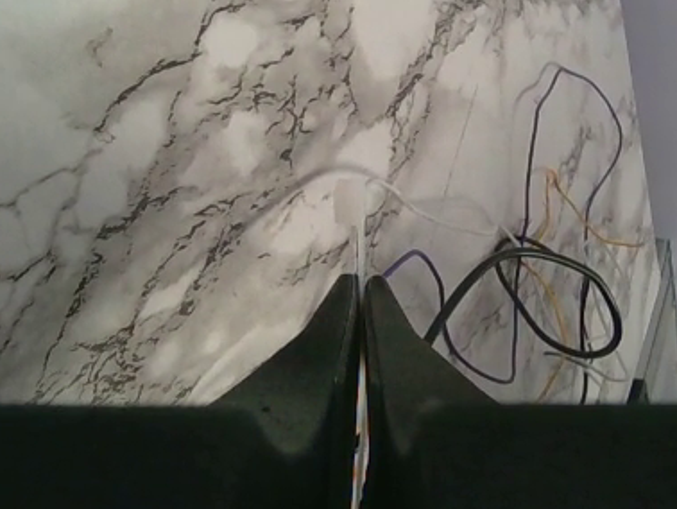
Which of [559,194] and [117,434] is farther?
[559,194]

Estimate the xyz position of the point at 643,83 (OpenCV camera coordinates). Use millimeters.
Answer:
(295, -165, 652)

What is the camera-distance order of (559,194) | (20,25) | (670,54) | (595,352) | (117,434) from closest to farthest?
(117,434) < (20,25) < (559,194) < (595,352) < (670,54)

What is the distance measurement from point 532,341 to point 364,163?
0.575 ft

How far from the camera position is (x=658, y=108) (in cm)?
65.8

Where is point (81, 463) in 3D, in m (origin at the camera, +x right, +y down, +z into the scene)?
(-0.012, 0.010, 0.033)

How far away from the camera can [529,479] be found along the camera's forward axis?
1.27 inches

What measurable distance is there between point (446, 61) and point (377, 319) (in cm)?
19.5

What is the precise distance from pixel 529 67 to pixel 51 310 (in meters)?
0.30

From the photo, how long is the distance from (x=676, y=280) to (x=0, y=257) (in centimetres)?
74.1

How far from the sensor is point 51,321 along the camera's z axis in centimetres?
13.9

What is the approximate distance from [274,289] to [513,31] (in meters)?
0.23

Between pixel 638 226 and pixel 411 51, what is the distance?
39.9cm

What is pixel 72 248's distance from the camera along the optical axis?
0.14 meters

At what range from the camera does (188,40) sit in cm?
16.7

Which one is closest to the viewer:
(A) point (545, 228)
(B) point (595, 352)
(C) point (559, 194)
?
(A) point (545, 228)

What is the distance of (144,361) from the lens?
0.517 ft

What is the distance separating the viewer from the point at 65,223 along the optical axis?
0.463 ft

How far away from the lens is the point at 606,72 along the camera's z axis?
51.0 centimetres

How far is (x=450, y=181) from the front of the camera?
285mm

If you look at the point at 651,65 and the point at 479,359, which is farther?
the point at 651,65

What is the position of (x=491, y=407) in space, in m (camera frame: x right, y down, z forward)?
(0.008, 0.007, 0.035)

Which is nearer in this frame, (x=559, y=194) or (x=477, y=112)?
(x=477, y=112)
